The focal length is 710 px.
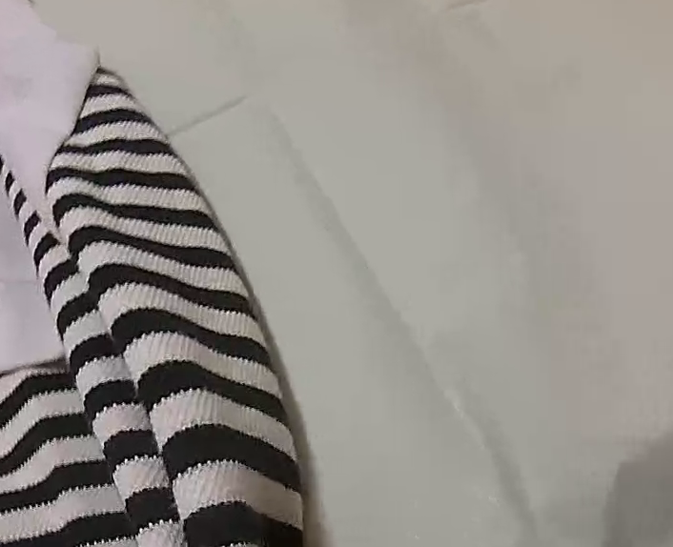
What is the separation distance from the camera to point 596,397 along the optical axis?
0.175m

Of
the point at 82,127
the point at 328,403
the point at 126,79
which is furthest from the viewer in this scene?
the point at 126,79

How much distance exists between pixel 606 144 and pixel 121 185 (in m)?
0.148

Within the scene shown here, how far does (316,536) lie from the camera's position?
0.165 m

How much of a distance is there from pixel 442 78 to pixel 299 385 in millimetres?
117

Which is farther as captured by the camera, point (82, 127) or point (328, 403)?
point (82, 127)

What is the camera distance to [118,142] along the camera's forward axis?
211mm

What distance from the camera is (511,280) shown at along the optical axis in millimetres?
194

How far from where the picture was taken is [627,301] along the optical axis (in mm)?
188

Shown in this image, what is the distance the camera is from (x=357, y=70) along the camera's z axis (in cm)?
23.9

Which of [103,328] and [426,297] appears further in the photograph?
[426,297]

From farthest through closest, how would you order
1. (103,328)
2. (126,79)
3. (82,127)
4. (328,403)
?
(126,79)
(82,127)
(328,403)
(103,328)

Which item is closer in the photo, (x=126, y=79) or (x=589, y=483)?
(x=589, y=483)

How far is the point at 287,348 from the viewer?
0.190 metres

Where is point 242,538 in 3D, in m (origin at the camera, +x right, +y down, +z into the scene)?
(-0.016, 0.045, 0.116)

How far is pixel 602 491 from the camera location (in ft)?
0.534

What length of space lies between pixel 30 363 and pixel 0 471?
0.033 meters

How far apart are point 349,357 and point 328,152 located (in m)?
0.070

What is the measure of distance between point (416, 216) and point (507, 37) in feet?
0.286

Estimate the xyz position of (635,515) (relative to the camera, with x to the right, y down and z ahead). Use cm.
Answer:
(7.6, 5.6, 16.0)

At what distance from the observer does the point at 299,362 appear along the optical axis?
18.8 cm

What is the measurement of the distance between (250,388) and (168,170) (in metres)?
0.087

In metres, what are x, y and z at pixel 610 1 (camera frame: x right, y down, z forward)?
(0.108, -0.108, 0.250)
